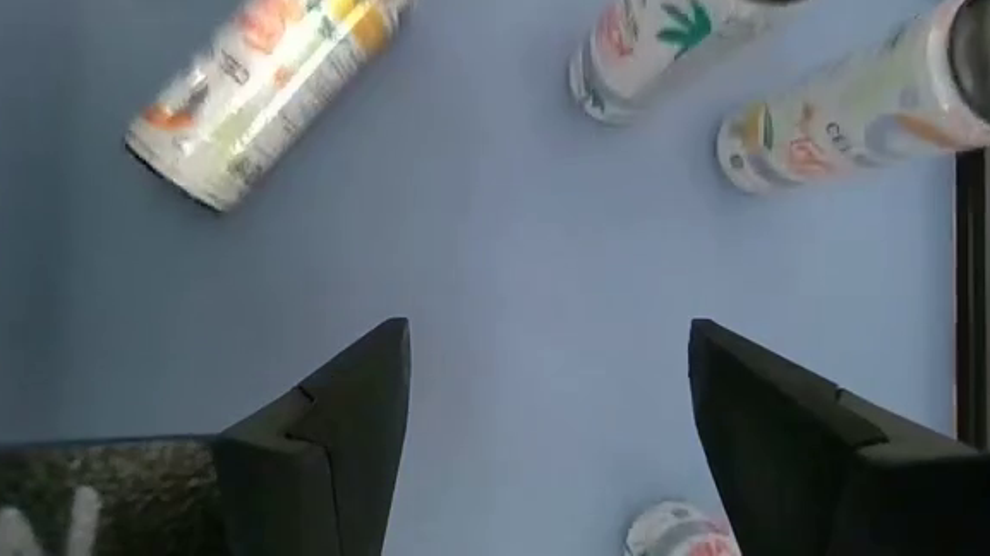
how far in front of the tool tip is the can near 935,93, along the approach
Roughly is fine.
That'd be 0.11 meters.
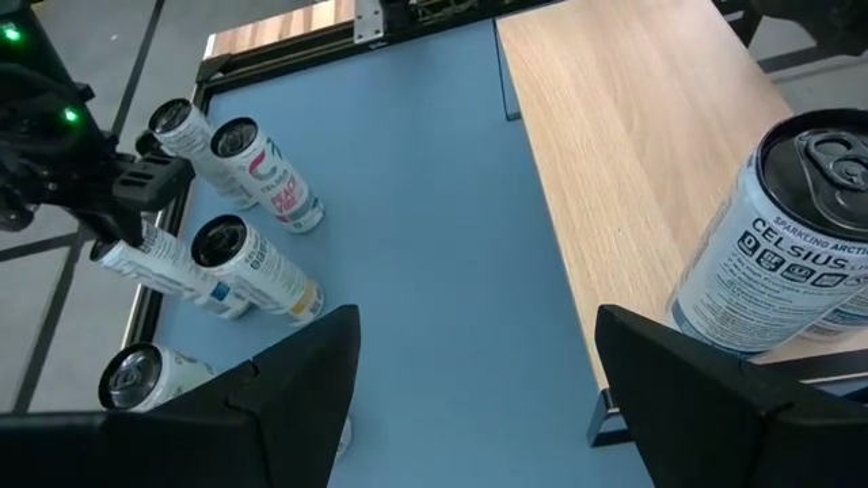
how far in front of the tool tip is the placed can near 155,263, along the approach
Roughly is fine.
That'd be 0.28 meters.
